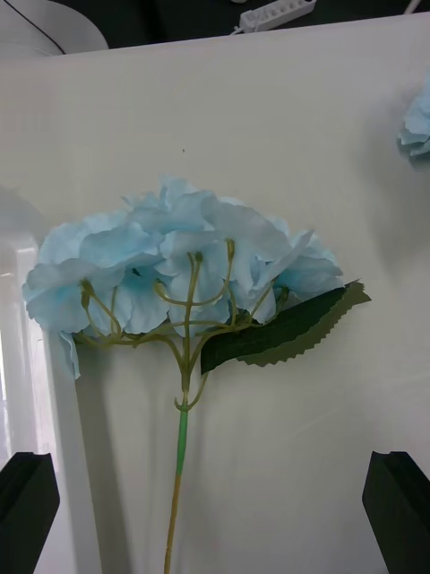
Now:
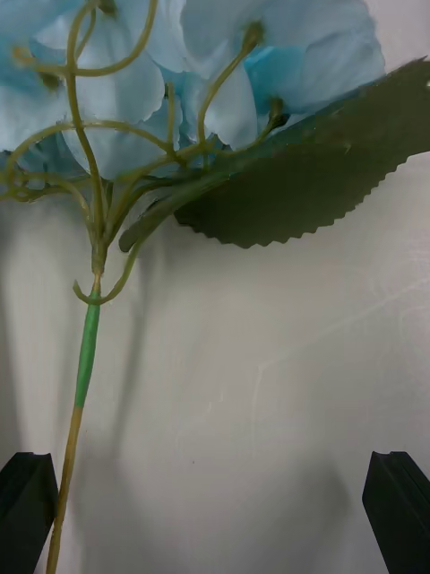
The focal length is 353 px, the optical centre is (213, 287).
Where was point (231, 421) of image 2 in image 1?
[260, 482]
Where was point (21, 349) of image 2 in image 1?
[121, 437]
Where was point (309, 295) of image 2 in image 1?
[305, 397]
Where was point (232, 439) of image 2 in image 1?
[261, 493]
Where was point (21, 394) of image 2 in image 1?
[123, 468]
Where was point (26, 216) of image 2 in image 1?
[119, 343]
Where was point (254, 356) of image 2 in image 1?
[273, 438]
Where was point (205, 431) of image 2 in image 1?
[244, 489]
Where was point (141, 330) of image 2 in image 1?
[201, 423]
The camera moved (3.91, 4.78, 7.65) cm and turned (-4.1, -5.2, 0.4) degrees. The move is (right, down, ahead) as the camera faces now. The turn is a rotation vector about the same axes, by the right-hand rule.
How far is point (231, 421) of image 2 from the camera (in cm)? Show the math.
In image 1: (260, 482)
Lens distortion: small
Corrected for the turn = (260, 482) rotated by (4.1, 5.2, -0.4) degrees = (292, 453)
Shift in x = 292 - 231 = 61 px
Pixels from centre = 292 - 213 = 79 px
Depth = (focal length · move right - pixels from centre · move ahead) / shift = (353 · 3.91 - 79 · 7.65) / 61 = (1380.23 - 604.35) / 61 = 775.88 / 61 = 12.7 cm
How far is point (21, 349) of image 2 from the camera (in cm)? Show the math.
In image 1: (121, 437)
Lens distortion: small
Corrected for the turn = (121, 437) rotated by (4.1, 5.2, -0.4) degrees = (157, 406)
Shift in x = 157 - 21 = 136 px
Pixels from centre = 157 - 213 = -56 px
Depth = (focal length · move right - pixels from centre · move ahead) / shift = (353 · 3.91 - (-56) · 7.65) / 136 = (1380.23 - (-428.4)) / 136 = 1808.63 / 136 = 13.3 cm
